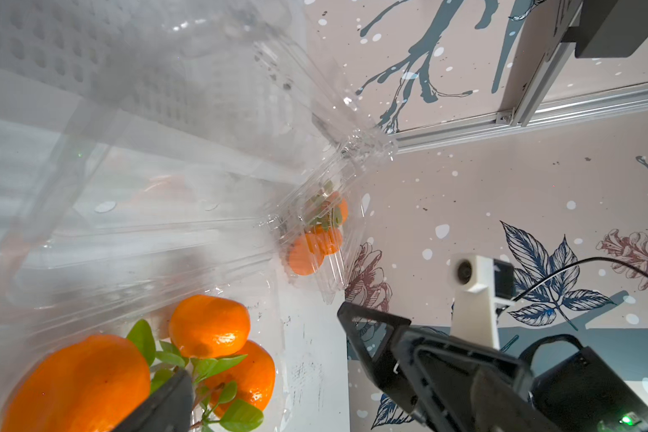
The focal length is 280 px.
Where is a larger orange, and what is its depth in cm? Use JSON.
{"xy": [210, 322], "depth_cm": 21.3}
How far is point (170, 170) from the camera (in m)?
0.250
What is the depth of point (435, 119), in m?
0.671
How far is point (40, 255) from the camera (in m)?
0.163
